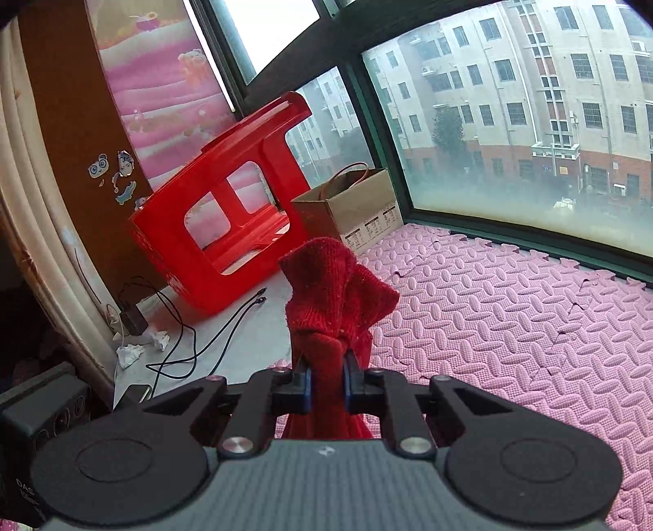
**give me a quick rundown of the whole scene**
It looks like a window ledge or bay, partly covered by a pink quilted-looking mat, with a red plastic item, a brown bag and some black cables on it. A black gripper in the foreground has hold of red knit fabric. Pale multi-storey buildings are visible through the glass, and a curtain hangs on the left.

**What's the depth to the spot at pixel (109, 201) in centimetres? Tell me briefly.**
Roughly 77 cm from the viewpoint.

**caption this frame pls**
A gripper holds a piece of red knit fabric over a pink textured mat beside a window, with a red plastic item and a brown bag behind it.

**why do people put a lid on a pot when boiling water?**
The lid traps heat and steam, so the water boils faster and uses less energy.

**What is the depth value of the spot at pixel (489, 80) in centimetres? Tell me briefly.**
34 cm from the camera.

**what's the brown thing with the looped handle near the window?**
It's a brown paper bag, tipped at an angle against the window frame.

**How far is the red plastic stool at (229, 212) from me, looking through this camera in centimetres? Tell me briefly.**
Estimated at 93 cm.

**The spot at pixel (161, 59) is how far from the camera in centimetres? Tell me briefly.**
Roughly 77 cm from the viewpoint.

